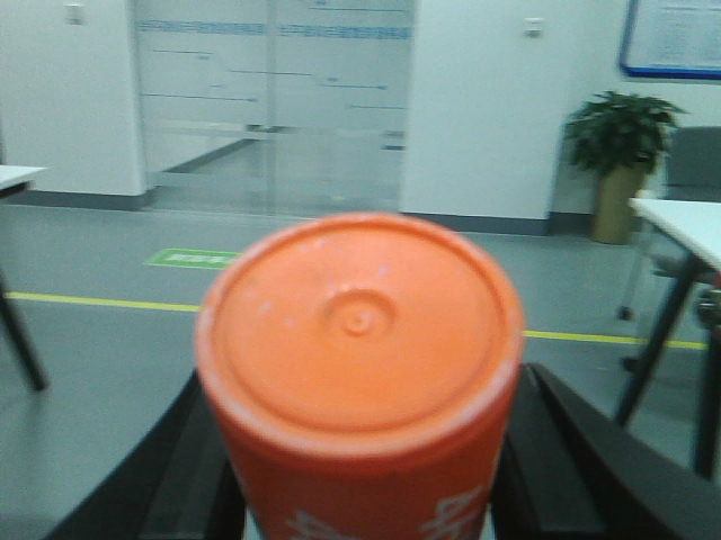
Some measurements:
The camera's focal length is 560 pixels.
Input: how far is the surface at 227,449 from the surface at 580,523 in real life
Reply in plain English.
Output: The real-world distance between the surface at 580,523 and the surface at 227,449 is approximately 50 millimetres.
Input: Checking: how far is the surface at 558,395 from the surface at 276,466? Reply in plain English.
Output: From the surface at 558,395 to the surface at 276,466 it is 48 millimetres.
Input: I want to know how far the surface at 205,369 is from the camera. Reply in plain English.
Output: Measured from the camera, the surface at 205,369 is 77 millimetres away.
